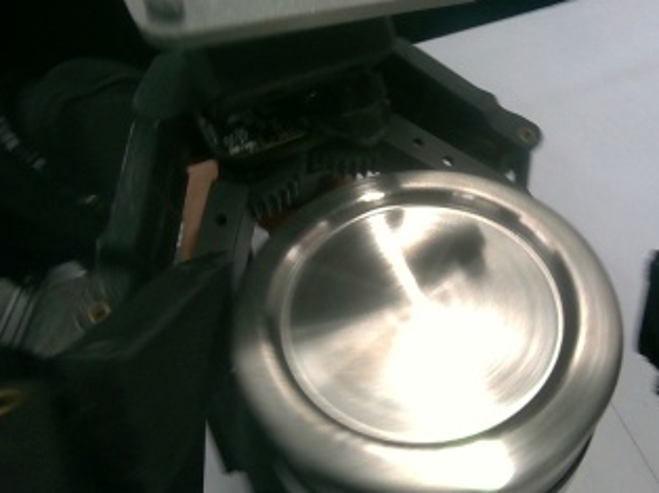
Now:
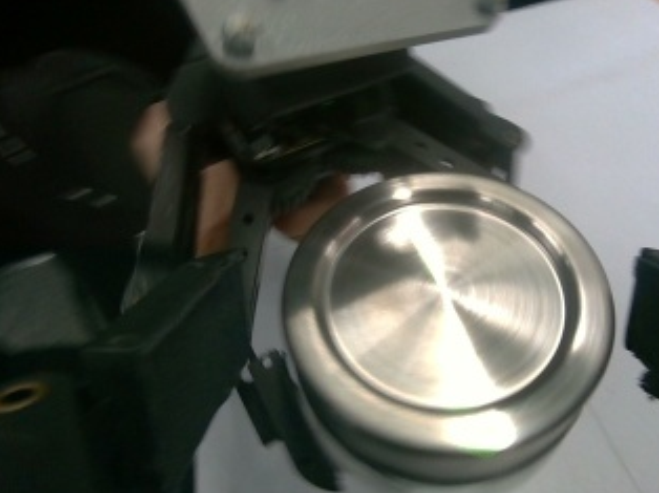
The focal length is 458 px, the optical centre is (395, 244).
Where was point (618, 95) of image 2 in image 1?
[649, 90]
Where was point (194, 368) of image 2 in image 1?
on the gripper
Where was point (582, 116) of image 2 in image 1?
[611, 113]
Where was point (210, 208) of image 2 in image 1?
[199, 197]
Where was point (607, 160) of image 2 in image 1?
[638, 158]
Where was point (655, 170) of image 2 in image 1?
out of view
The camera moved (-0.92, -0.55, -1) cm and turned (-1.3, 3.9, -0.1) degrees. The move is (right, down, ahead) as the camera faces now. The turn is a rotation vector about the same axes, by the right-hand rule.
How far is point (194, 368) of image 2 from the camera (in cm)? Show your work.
In image 1: it moves with the camera, so can't triangulate
Depth: about 6.8 cm
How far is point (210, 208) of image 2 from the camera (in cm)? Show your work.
In image 1: (199, 197)
Lens distortion: small
Without the rotation = (199, 197) rotated by (1.3, -3.9, 0.1) degrees = (160, 184)
Disparity in x = 160 - 210 = -50 px
Pixels from centre = 160 - 395 = -235 px
Depth = (focal length * move right - pixels from centre * move ahead) / disparity = (458 * (-0.92) - (-235) * (-1)) / (-50) = (-421.36 - 235) / (-50) = -656.36 / (-50) = 13.1 cm
